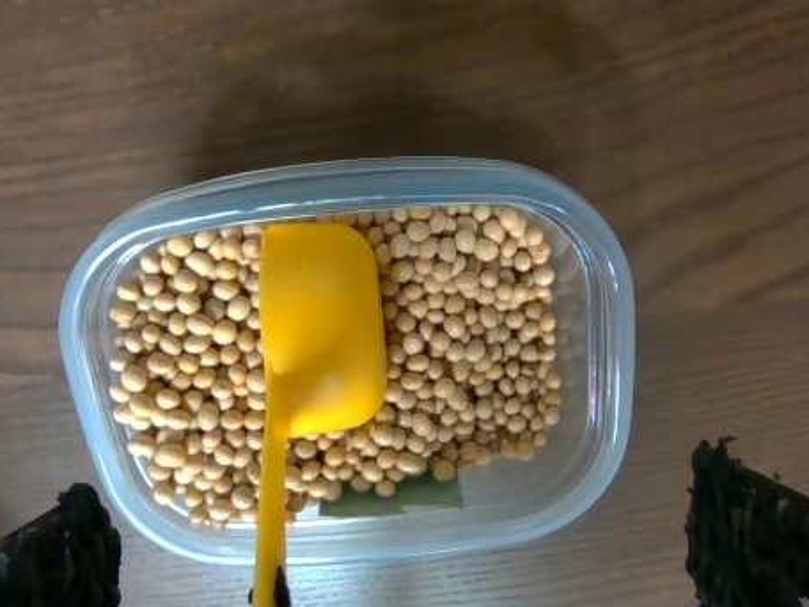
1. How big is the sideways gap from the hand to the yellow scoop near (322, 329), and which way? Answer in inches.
0.6 inches to the left
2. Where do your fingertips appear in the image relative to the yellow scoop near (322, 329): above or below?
below
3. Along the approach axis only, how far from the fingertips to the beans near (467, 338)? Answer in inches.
3.7 inches
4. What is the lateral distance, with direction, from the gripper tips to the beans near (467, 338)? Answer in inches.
1.1 inches to the right
